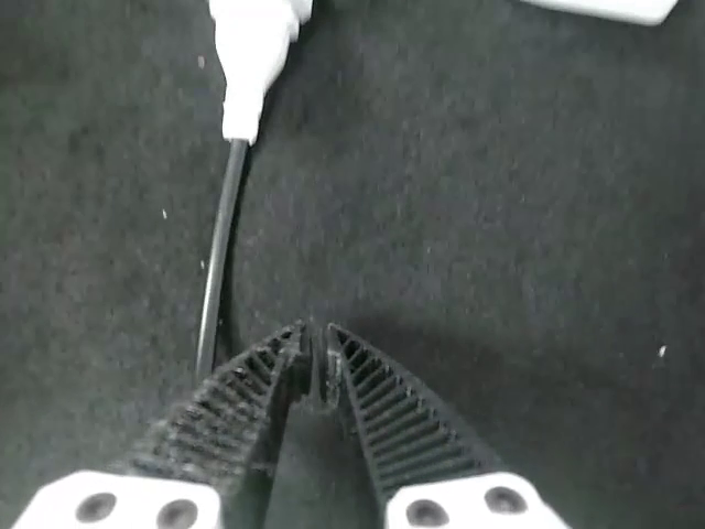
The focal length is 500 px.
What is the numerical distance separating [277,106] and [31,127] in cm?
7.9

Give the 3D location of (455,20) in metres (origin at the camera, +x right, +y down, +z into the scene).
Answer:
(0.035, -0.076, 0.161)

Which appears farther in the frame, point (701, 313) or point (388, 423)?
point (701, 313)

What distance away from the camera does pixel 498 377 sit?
149 mm

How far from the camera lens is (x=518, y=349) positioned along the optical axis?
149 mm

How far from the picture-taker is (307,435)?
0.148 meters

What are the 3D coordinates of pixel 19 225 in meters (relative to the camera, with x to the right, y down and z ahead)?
(-0.102, -0.010, 0.157)

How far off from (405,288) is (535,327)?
4.0cm

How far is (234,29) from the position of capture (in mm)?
153

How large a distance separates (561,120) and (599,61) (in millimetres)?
23

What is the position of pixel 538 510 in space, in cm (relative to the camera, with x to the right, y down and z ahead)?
(2.9, 3.8, 7.5)

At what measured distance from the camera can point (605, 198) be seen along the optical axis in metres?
0.153

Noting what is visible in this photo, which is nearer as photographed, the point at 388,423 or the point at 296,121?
the point at 388,423

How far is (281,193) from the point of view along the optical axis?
157mm

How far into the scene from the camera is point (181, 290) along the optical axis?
15.5 centimetres

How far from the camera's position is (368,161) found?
0.157 m

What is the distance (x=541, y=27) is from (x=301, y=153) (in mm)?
86

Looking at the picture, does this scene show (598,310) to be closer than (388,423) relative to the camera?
No

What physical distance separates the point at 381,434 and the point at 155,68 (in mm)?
134

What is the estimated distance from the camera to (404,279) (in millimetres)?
153

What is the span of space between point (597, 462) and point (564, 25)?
0.133 m
